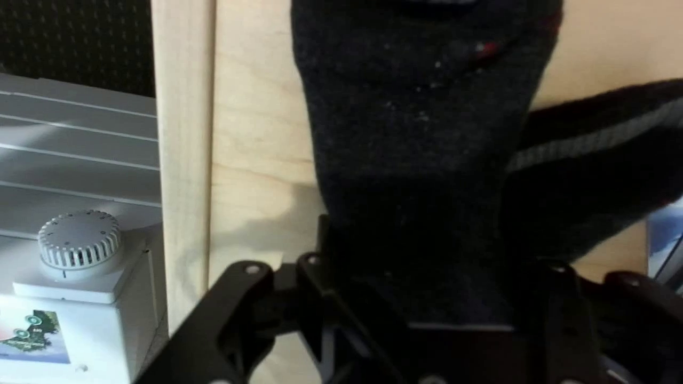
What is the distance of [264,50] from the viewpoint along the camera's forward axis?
0.14 meters

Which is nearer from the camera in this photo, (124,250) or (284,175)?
(284,175)

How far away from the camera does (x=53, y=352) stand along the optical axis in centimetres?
36.7

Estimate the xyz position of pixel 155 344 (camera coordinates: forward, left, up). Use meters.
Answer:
(0.450, 0.213, -0.174)

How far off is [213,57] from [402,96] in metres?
0.07

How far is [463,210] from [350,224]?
0.04 metres

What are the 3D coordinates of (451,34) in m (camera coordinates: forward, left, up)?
(0.108, -0.031, 0.044)

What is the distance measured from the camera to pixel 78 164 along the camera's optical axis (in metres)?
0.49

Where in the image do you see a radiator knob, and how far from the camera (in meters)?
(79, 243), 0.330 meters

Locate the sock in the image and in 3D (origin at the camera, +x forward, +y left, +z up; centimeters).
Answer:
[422, 122], at (12.2, -2.5, 2.2)

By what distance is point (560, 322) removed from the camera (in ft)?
0.29

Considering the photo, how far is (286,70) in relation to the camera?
14.0 centimetres

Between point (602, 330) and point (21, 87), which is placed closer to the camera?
point (602, 330)

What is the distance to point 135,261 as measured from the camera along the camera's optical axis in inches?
14.90

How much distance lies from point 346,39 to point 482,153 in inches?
2.24

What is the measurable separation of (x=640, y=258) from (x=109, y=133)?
627mm

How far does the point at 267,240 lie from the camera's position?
0.18 metres

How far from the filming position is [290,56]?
0.14 meters

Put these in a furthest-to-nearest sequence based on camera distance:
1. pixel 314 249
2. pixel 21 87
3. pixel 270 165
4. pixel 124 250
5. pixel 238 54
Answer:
pixel 21 87
pixel 124 250
pixel 314 249
pixel 270 165
pixel 238 54
